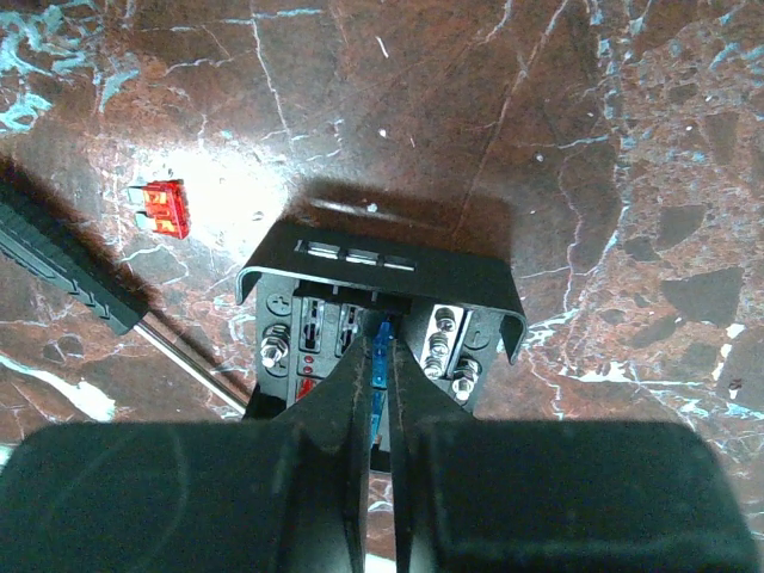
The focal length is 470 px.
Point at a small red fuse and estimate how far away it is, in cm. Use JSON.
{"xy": [162, 215], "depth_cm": 16.1}
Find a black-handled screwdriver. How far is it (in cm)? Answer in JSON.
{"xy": [32, 238], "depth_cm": 15.7}
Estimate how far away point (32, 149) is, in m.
0.15
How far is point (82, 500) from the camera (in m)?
0.03
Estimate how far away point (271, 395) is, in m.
0.19
